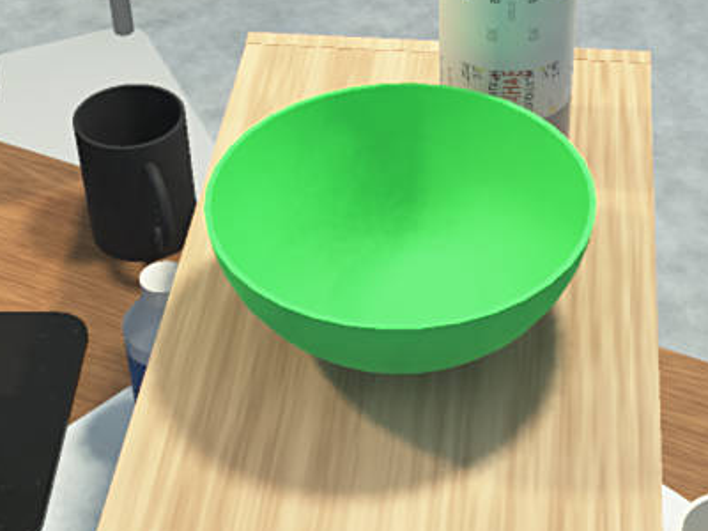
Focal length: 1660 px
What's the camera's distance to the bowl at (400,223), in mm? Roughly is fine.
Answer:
899
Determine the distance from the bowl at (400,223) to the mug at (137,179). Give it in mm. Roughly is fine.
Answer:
376
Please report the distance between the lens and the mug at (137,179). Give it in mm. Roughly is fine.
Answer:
1225
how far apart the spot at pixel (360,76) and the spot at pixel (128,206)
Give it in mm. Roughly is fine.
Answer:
287
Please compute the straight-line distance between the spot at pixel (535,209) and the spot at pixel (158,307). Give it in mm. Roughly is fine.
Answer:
300
